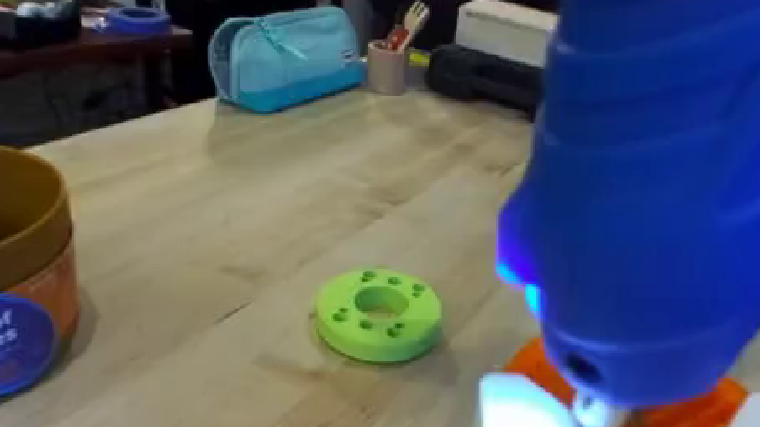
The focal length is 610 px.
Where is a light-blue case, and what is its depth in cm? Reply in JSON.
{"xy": [285, 63], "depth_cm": 73.4}
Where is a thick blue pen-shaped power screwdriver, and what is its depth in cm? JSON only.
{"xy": [715, 83], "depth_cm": 9.4}
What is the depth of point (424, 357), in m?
0.421
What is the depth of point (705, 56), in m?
0.093
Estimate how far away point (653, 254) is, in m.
0.112
